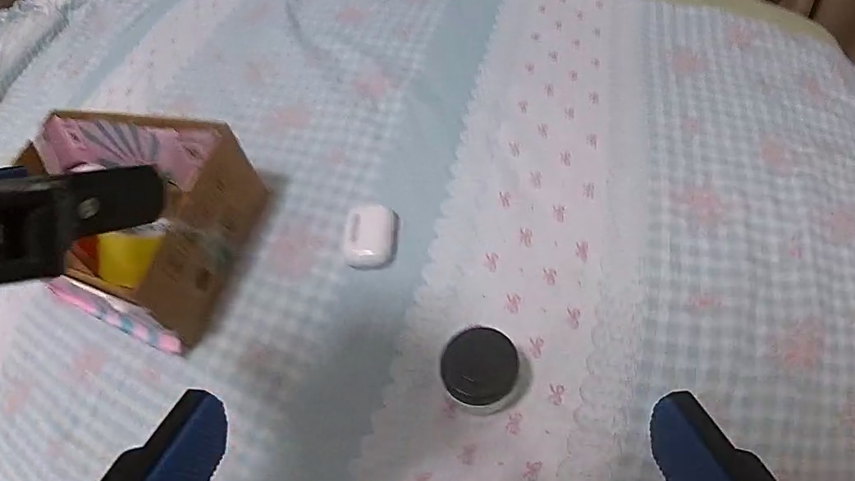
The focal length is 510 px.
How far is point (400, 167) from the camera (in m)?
0.440
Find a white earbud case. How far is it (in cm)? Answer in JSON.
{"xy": [369, 236], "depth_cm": 39.6}
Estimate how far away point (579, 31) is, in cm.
51.3
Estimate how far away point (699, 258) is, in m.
0.355
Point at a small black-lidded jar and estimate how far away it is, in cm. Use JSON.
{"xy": [481, 368], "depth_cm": 30.0}
